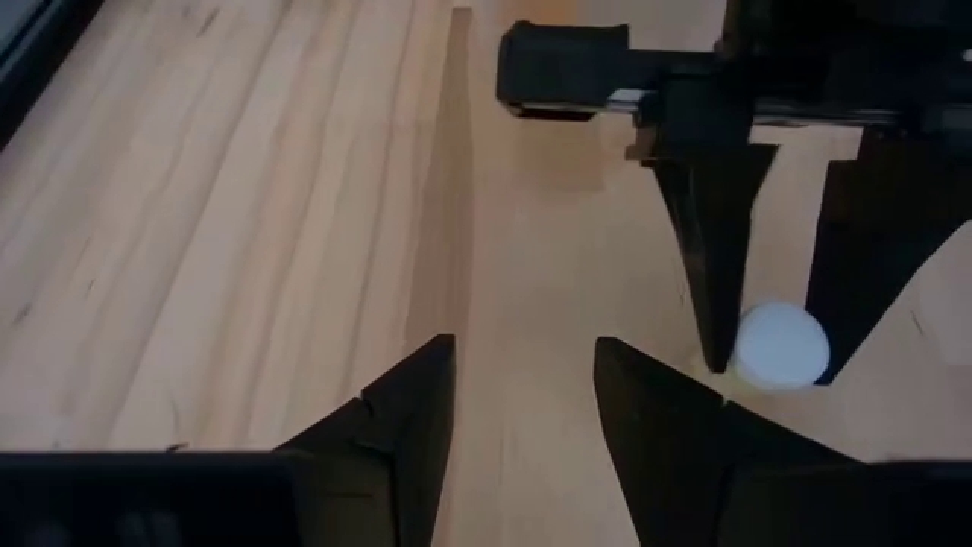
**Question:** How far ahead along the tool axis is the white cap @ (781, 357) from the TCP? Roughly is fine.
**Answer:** About 3 cm

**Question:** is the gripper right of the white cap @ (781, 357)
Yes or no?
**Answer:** No

